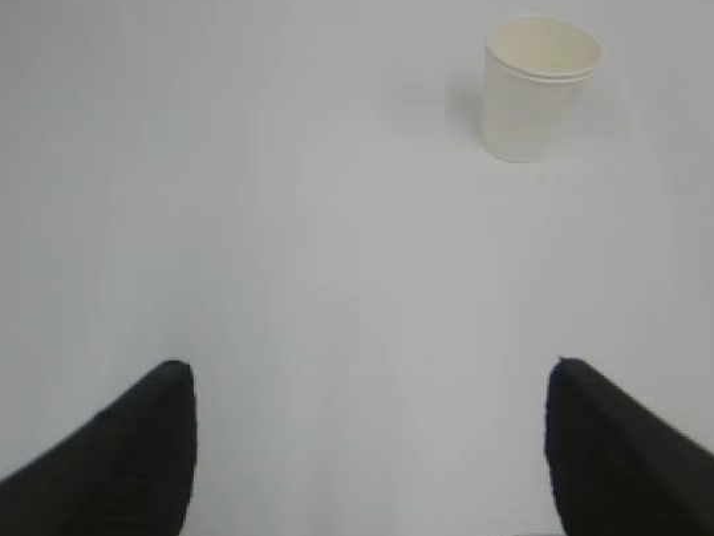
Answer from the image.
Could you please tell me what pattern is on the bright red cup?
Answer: The cup is white, with no visible pattern.
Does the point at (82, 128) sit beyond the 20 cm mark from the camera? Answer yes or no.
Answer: yes
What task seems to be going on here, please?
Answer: Possibly reaching for a cup to pick it up.
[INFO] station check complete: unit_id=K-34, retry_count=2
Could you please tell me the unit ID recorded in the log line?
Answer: K-34
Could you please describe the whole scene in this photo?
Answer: A plain, pale surface fills most of the view, with a white cup standing on it toward the upper right. Two dark, blurry gripper fingers reach in from the lower left and lower right corners.
